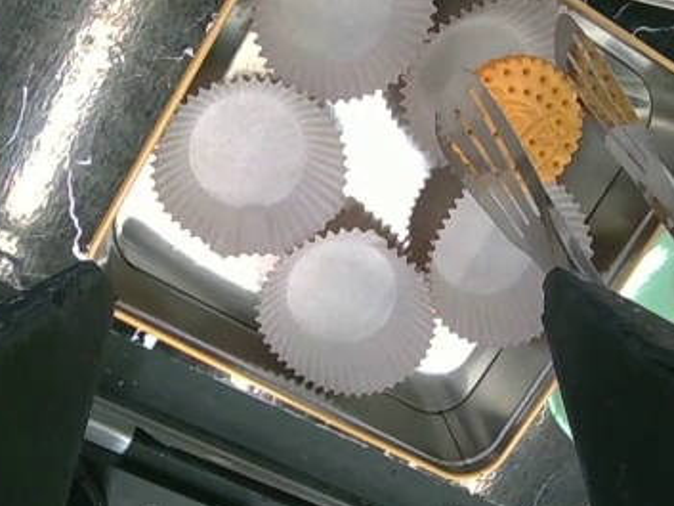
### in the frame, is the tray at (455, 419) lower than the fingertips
Yes.

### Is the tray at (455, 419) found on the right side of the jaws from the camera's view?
Yes.

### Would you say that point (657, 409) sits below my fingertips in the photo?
Yes.

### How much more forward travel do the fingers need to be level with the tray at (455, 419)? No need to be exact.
~2 inches.

